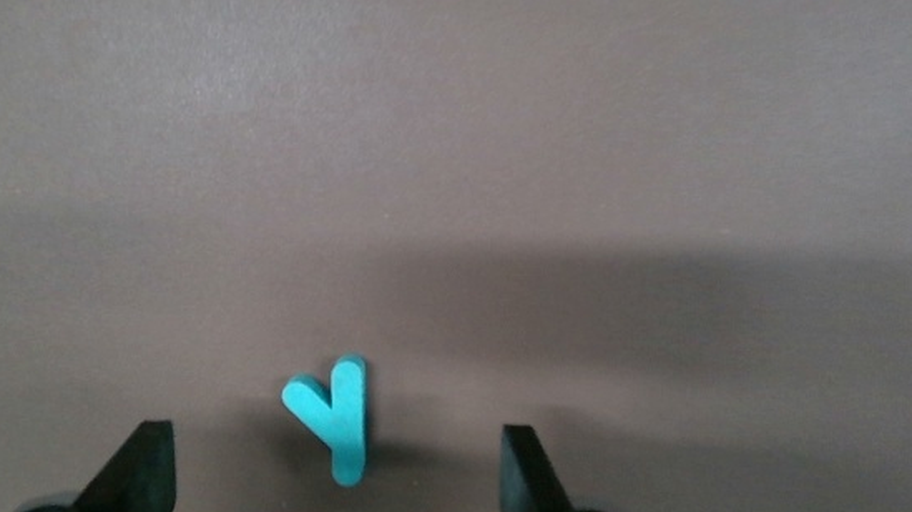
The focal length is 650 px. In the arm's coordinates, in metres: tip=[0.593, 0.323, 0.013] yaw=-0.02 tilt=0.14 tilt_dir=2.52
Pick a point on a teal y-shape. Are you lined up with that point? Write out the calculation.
Teal y-shape: pixel (333, 416)
Where the gripper would land: (349, 432)
Error right in the picture ~ -0.005 m
Error up in the picture ~ 0.005 m
Picture right, in the arm's axes = (cos(yaw), sin(yaw)) = (cos(-0.02), sin(-0.02)) = (1.000, -0.020)
Picture up, in the arm's axes = (-sin(yaw), cos(yaw)) = (0.020, 1.000)
Move = error right * picture right + error up * picture up = -0.005 * (1.000, -0.020) + 0.005 * (0.020, 1.000) = (-0.005, 0.005) m
New position = tip + move = (0.593, 0.323) + (-0.005, 0.005) = (0.588, 0.328) m
Distance to move = sqrt((-0.005)**2 + 0.005**2) = 0.007 m
Lined up (within 0.02 m)? 0.007 < 0.02, so yes
